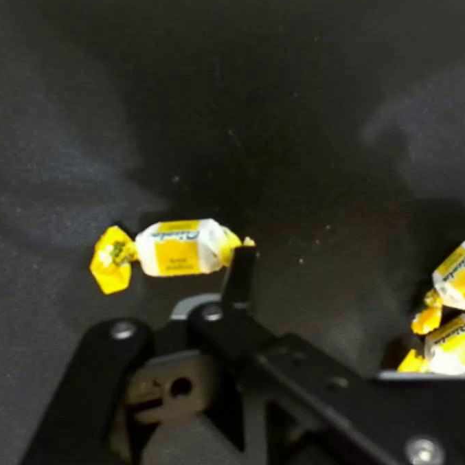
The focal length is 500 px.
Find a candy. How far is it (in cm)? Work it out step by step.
Location: (180, 247)
Edge pixels: (91, 264), (233, 234)
Apparent size = √((233 − 91)² + (264 − 234)²) = 145 px
Physical size ≈ 4.6 cm
Distance from the camera = focal length × physical size / apparent size = 500 × 4.6 / 145 = 15.9 cm
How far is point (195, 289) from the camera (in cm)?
17.4
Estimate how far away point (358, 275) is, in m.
0.182
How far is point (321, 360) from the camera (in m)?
0.092
